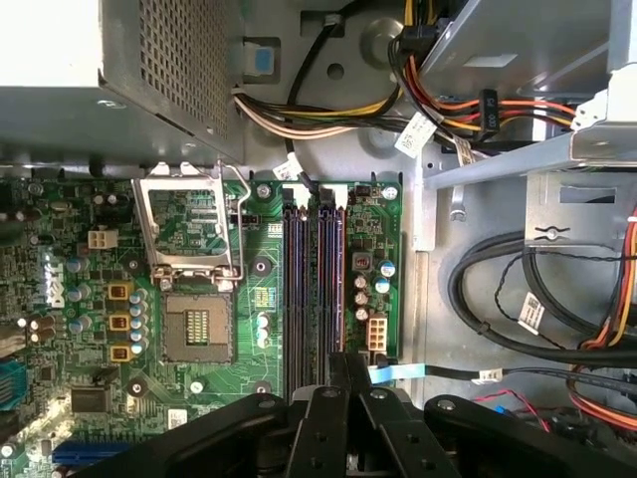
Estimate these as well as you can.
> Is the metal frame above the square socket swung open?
Yes, the metal frame is swung open, away from the socket.
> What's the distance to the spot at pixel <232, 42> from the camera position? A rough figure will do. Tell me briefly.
Estimated at 20 cm.
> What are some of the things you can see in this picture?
A green circuit board, memory slots, cables, metal brackets, white labels and a black gripper.
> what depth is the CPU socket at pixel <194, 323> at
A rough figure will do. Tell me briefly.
Somewhere near 23 cm.
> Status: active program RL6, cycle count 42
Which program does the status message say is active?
The active program is RL6.
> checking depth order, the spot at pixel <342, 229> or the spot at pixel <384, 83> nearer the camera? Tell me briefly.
The spot at pixel <342, 229> sits closer.
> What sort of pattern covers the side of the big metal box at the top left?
It is covered in a grid of small punched holes.
